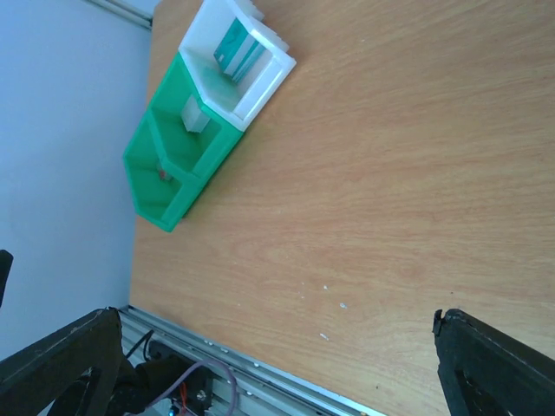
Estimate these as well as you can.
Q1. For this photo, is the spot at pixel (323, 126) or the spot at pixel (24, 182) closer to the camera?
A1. spot at pixel (323, 126)

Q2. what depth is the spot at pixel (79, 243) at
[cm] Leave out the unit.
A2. 75.7

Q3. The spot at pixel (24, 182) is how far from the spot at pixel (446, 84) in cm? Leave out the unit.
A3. 76.8

